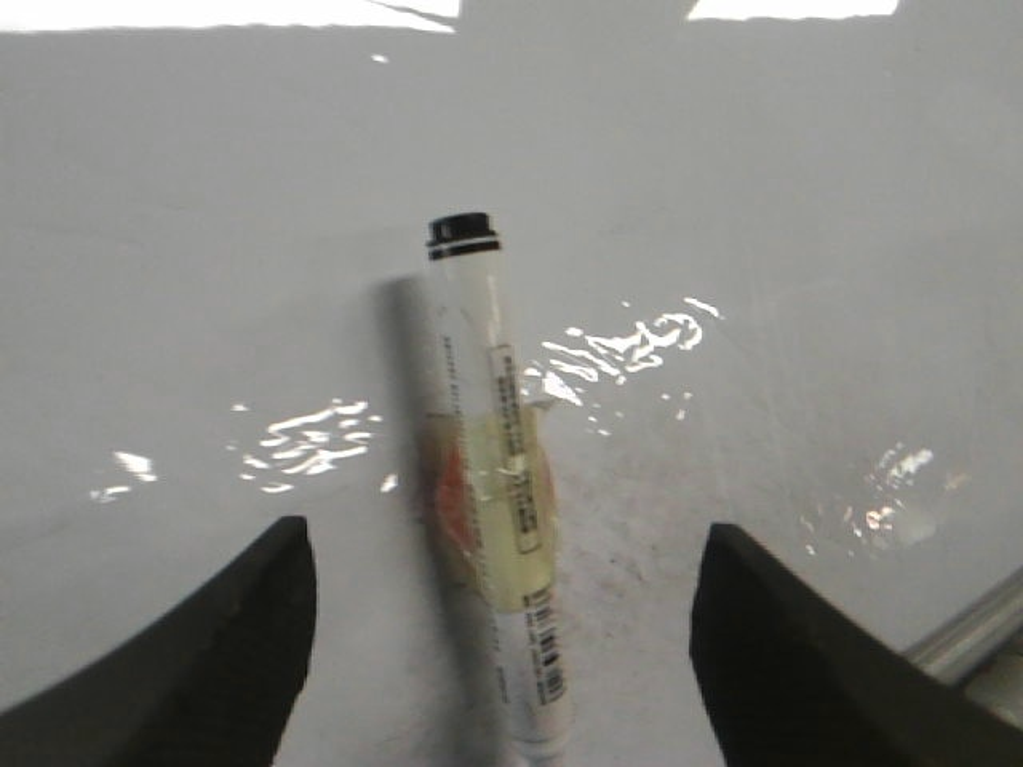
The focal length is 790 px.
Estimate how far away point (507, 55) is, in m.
0.21
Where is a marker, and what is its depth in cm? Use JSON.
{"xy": [509, 520], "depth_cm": 16.5}
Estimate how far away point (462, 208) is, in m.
0.20
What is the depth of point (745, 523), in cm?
24.2
